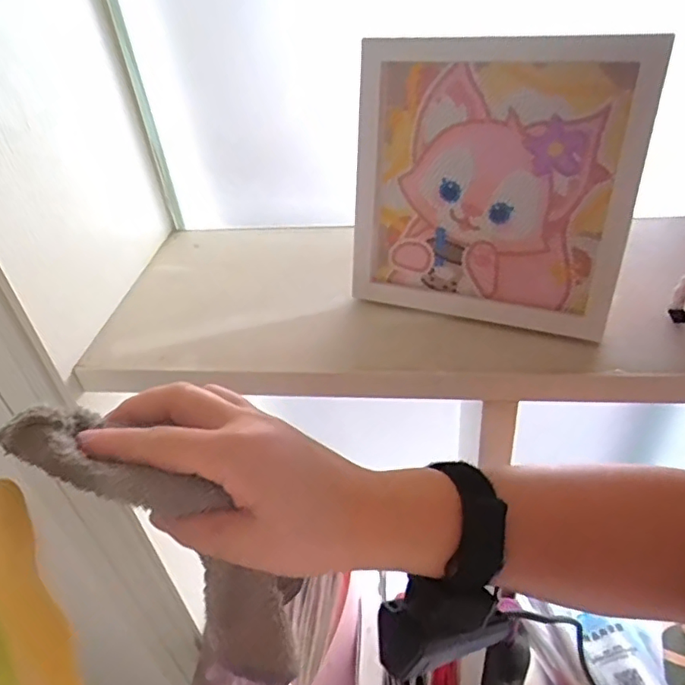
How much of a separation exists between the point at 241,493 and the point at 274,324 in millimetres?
187

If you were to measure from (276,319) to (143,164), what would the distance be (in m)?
0.202

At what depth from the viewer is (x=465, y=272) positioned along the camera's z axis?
395 millimetres

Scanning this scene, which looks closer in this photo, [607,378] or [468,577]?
[468,577]

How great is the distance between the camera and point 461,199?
377 mm

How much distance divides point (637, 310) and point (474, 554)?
9.11 inches

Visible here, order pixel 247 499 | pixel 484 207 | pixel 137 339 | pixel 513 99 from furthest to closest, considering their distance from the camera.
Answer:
1. pixel 137 339
2. pixel 484 207
3. pixel 513 99
4. pixel 247 499

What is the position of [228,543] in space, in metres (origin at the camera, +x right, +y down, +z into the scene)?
(-0.053, 0.093, 0.259)

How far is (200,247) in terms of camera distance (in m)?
0.523

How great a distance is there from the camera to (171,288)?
0.467 metres

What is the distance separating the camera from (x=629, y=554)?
30.2 cm

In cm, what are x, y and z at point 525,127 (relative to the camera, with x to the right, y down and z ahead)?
(11.3, -13.2, 34.6)

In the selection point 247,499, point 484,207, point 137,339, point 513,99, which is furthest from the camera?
point 137,339

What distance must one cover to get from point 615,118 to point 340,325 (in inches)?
8.42

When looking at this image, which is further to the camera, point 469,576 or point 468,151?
point 468,151

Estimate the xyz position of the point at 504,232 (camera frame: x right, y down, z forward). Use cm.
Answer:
(10.8, -7.4, 37.4)

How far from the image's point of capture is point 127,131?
1.549 feet

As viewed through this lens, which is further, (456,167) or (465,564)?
(456,167)

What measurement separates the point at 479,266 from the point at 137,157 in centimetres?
31.3

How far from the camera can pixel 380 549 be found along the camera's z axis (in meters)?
0.272

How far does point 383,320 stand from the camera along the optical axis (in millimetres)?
410

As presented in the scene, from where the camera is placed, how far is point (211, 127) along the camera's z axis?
0.803 m

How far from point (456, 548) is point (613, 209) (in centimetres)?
22.1
